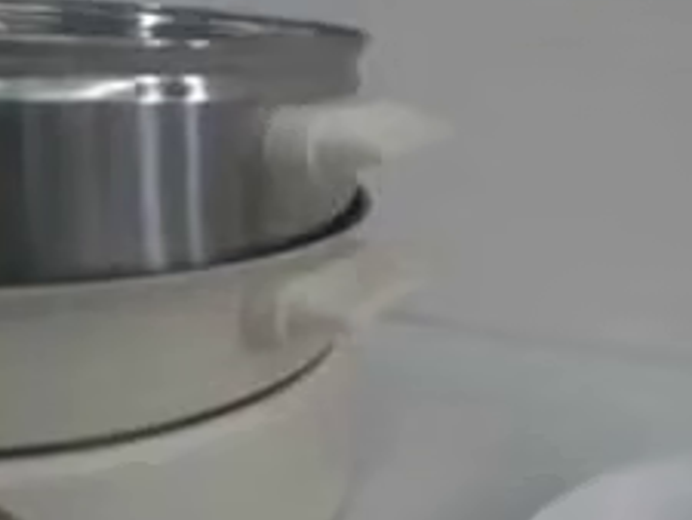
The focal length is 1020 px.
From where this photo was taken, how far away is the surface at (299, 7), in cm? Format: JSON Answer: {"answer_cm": 74.1}
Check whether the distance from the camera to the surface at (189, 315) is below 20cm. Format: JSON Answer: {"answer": false}
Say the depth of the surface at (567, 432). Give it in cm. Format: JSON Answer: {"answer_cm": 58.6}
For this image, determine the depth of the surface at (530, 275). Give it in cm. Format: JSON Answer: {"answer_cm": 71.8}
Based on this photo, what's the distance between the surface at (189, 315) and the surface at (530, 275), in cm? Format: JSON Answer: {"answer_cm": 40.2}
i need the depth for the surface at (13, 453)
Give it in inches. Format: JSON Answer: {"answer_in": 14.1}
